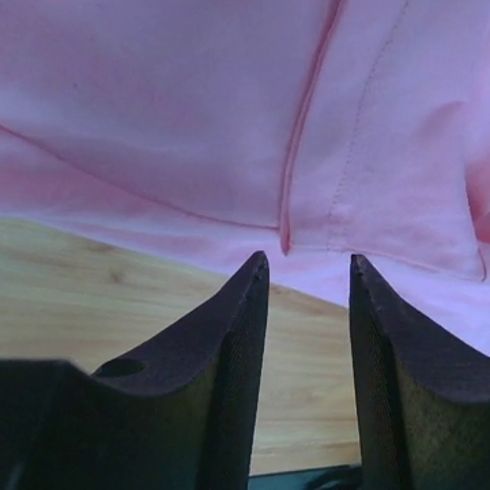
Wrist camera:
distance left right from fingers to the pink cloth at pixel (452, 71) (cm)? Right: 4.1 cm
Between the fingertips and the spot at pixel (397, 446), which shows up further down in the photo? The spot at pixel (397, 446)
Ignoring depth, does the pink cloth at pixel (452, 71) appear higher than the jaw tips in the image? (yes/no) Yes
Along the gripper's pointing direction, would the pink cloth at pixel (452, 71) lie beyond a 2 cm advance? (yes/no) Yes
